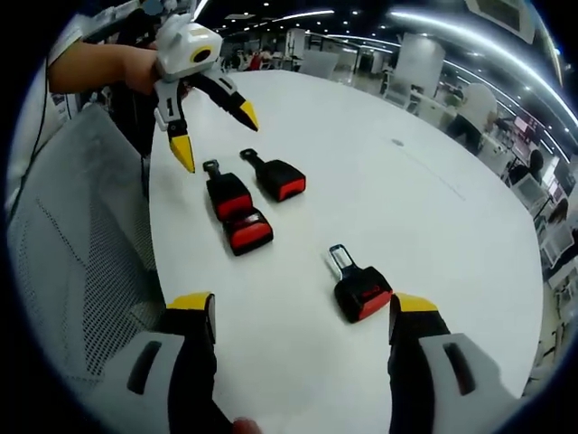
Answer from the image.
From the lens, the spot at x=274, y=141 is about 416 millimetres away.
From the lens, the spot at x=188, y=160 is about 205 millimetres away.
From the lens, the spot at x=330, y=118 is about 549 millimetres away.
From the lens, the spot at x=166, y=257 is about 197 millimetres away.
From the lens, the spot at x=457, y=185 is about 424 millimetres away.
From the lens, the spot at x=407, y=182 is about 378 millimetres away.
